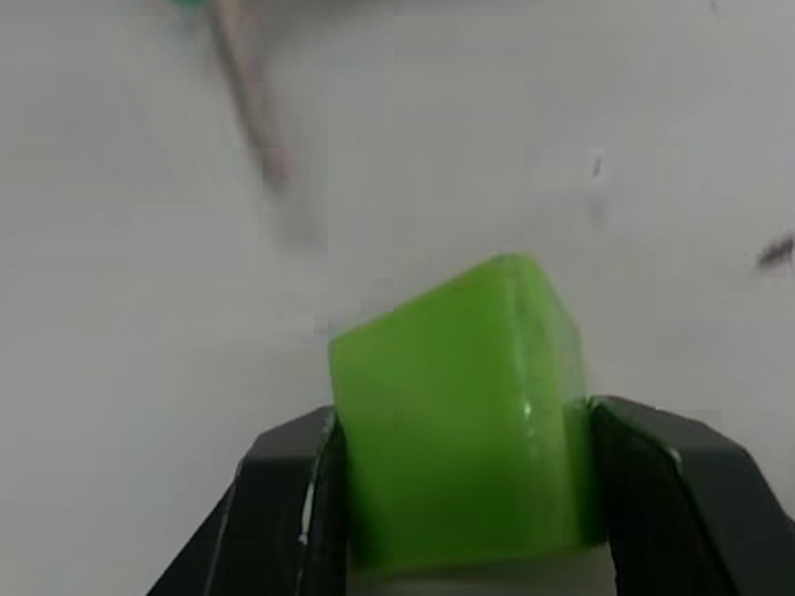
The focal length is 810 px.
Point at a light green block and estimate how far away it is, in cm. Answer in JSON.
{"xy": [459, 388], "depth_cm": 8.3}
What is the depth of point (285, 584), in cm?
6.4
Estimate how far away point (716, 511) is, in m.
0.07
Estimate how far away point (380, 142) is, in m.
0.12
